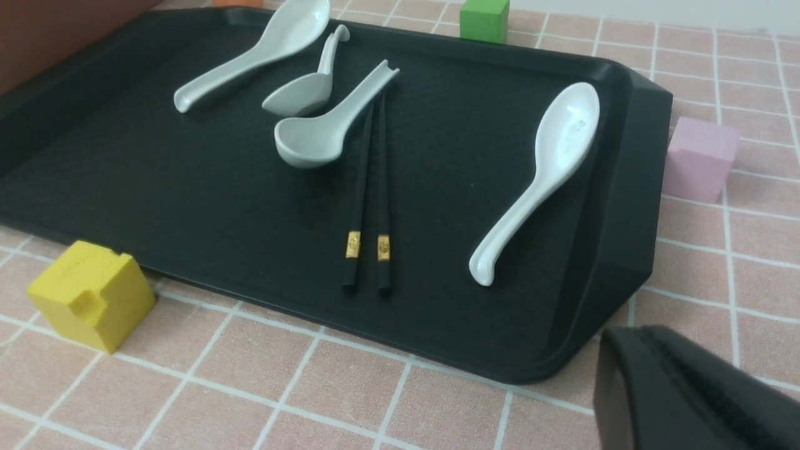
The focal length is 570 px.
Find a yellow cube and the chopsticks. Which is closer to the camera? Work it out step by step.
Yellow cube: at (90, 294), depth ≈ 26.9 cm
Chopsticks: at (384, 187), depth ≈ 36.1 cm
Comparison: 26.9 < 36.1
Closer to the camera: yellow cube
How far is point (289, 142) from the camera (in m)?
0.369
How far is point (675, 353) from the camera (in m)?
0.102
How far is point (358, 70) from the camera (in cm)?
47.0
